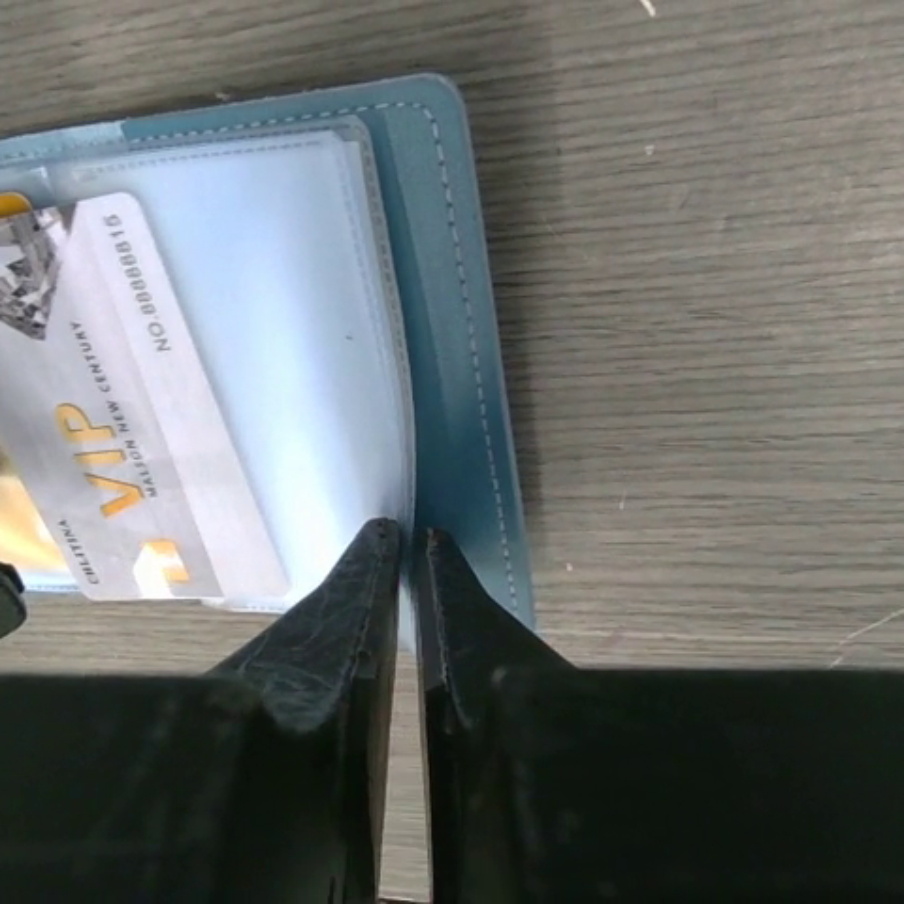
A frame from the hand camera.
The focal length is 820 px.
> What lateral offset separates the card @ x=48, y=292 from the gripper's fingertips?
left: 65 mm
